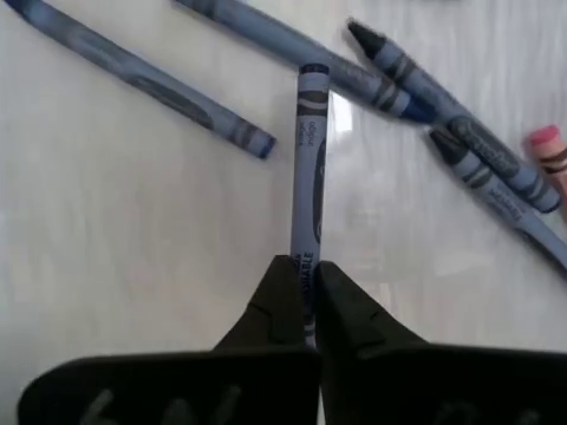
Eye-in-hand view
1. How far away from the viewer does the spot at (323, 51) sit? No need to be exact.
120 millimeters
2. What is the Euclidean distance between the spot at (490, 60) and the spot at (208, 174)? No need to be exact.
101 millimeters
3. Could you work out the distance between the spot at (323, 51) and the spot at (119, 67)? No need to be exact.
63 millimeters
